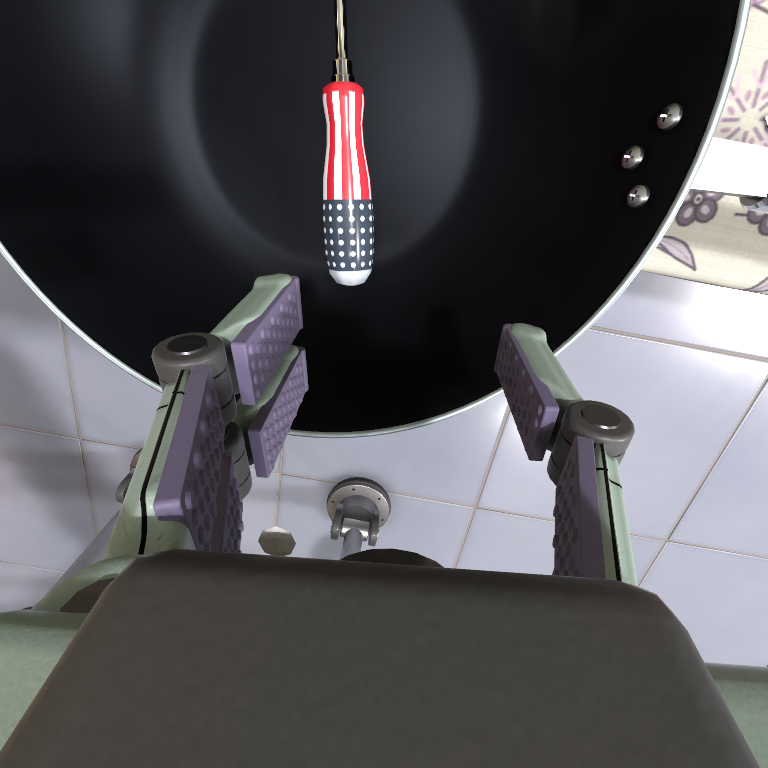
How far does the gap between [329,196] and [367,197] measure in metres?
0.021

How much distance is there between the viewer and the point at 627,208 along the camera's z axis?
0.610 feet

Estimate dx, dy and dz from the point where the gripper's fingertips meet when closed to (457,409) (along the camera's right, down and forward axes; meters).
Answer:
(0.033, 0.020, 0.081)

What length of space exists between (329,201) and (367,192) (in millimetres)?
22

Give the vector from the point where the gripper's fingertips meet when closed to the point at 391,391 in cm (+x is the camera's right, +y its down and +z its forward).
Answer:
(-0.1, 1.1, 10.3)

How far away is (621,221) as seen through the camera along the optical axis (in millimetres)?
188

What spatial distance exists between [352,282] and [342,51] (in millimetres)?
116

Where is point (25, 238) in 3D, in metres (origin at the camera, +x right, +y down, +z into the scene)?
(-0.172, -0.070, 0.198)

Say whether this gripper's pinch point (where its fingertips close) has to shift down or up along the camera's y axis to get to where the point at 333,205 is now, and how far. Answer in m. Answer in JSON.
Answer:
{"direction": "up", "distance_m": 0.093}

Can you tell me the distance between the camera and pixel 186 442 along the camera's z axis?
6.7cm

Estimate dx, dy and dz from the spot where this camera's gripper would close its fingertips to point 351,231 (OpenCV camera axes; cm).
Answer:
(-2.3, -8.0, 10.3)

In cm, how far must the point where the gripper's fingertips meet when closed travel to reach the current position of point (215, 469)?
6.8

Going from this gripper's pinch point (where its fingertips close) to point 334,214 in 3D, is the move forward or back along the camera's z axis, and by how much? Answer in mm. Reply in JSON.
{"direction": "forward", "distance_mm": 100}

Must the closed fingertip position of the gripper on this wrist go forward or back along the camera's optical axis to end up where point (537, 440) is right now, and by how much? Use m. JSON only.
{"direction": "back", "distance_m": 0.027}

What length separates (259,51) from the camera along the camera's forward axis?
0.742ft

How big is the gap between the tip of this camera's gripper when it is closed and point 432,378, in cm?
10.2

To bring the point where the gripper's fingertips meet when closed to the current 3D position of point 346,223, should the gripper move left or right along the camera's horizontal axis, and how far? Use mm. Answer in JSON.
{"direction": "left", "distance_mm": 26}

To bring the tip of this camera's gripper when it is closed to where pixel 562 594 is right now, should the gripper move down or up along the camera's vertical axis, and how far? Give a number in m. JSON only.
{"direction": "down", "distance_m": 0.017}

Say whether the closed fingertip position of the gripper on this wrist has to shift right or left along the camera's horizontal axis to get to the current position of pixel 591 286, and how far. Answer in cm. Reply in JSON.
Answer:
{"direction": "right", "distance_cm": 9.3}

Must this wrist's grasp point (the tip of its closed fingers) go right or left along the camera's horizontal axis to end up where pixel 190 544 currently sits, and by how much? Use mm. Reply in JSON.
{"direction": "left", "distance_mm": 33}
